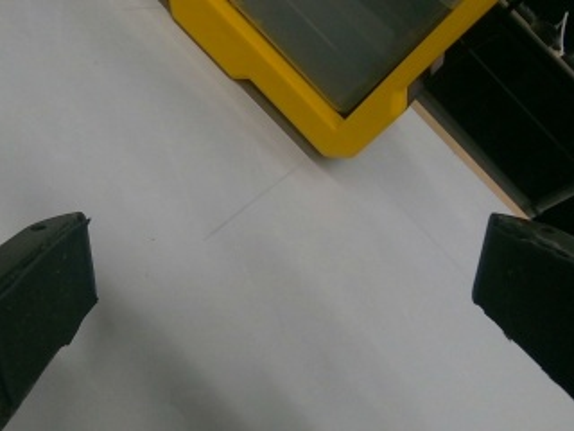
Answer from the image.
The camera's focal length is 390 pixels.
depth reading for the spot at pixel (313, 252) = 0.178 meters.
depth reading for the spot at pixel (332, 237) = 0.193 meters.
nearer the camera, the spot at pixel (402, 250) or the spot at pixel (253, 162) = The spot at pixel (253, 162).
the spot at pixel (182, 67) camera distance = 0.196 meters.
